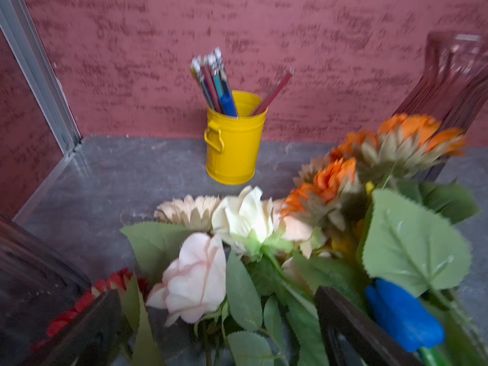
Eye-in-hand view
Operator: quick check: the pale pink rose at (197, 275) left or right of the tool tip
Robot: Left.
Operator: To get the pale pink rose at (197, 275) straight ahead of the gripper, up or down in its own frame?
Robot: Down.
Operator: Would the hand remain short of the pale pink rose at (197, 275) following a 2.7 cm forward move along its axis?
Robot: Yes.
